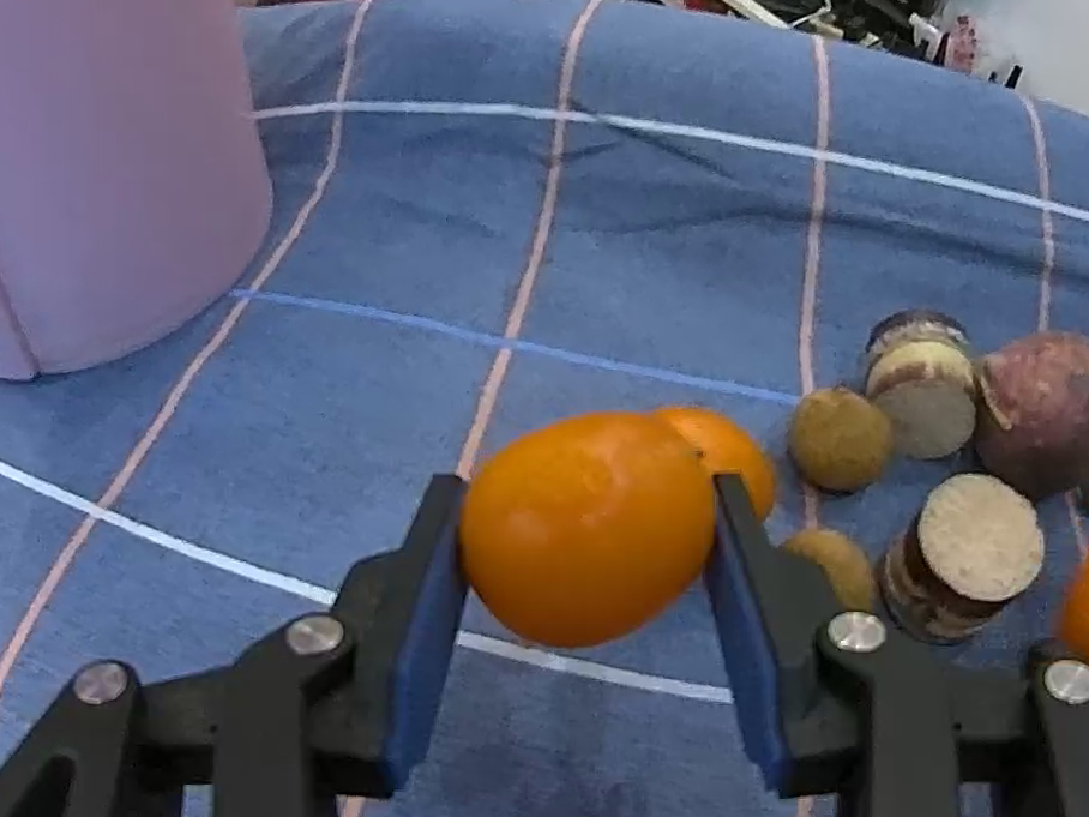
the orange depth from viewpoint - 3.7 inches
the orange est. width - 1.5 inches
